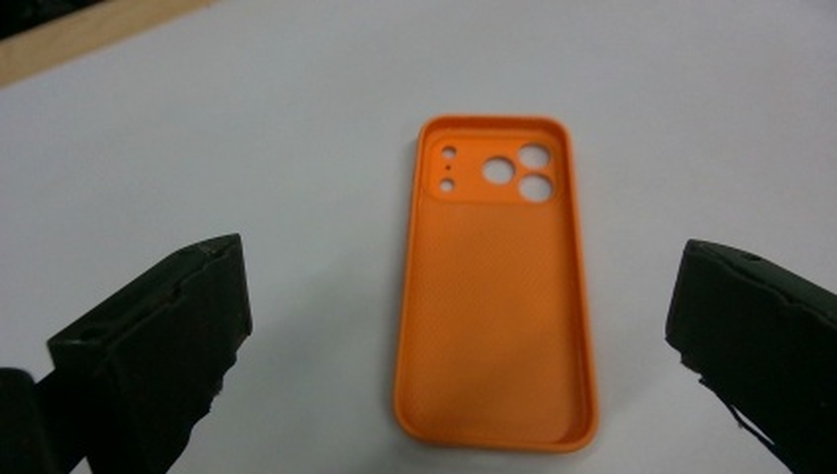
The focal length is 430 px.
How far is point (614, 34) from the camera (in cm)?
26.5
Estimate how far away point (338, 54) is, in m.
0.27
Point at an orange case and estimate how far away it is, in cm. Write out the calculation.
Location: (496, 380)
Opposite edges: (405, 284), (583, 284)
Size in pixels = 583 - 405 = 178 px
Physical size ≈ 7.6 cm
Depth = focal length × physical size / size in pixels = 430 × 7.6 / 178 = 18.4 cm
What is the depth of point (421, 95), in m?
0.25
